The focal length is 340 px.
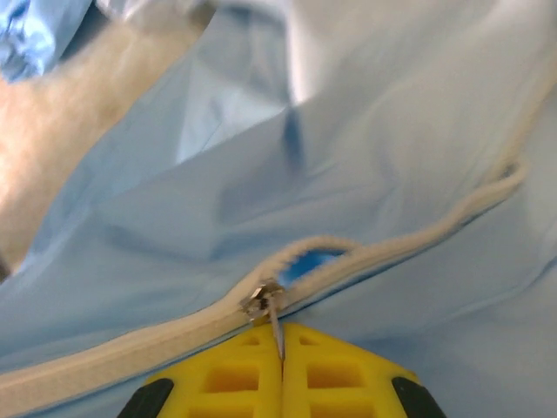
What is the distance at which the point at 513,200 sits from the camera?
197 millimetres

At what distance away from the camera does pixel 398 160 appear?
20.9 cm

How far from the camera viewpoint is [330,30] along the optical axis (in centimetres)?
21.2

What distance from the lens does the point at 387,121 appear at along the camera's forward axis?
21.1cm

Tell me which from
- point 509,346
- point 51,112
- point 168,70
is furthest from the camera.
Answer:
point 51,112

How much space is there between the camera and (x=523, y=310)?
190 mm

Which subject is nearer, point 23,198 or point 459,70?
point 459,70

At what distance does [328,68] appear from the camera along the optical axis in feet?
0.697

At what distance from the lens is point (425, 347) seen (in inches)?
7.71

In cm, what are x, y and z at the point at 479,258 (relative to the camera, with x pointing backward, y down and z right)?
(-19.3, 2.6, 11.4)

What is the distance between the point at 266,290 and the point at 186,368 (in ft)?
0.107

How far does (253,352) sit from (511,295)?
7.06 inches

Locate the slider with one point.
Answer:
[259,300]

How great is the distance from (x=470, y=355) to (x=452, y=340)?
0.038 feet

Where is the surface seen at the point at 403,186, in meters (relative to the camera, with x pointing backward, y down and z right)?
(-0.208, -0.016, 0.076)

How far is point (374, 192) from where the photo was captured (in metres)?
0.212

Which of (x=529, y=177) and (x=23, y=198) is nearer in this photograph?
(x=529, y=177)

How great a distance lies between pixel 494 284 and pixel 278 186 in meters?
0.142
